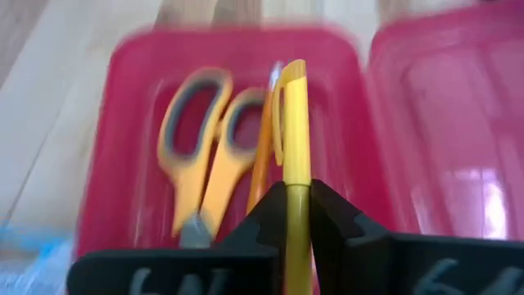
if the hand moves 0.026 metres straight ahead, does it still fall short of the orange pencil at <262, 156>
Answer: Yes
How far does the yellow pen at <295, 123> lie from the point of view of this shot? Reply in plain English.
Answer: That's 0.104 metres.
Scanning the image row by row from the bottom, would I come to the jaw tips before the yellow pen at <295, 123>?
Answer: Yes.
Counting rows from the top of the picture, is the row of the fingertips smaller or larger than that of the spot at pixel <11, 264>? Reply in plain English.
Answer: The row number is smaller for the fingertips.
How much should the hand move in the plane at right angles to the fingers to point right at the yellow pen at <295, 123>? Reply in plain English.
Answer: That's 0.003 metres right and 0.028 metres up.
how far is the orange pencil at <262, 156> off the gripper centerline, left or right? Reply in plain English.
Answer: 0.010 metres left or so.
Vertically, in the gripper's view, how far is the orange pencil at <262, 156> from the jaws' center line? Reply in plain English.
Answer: Target offset 0.002 metres up.
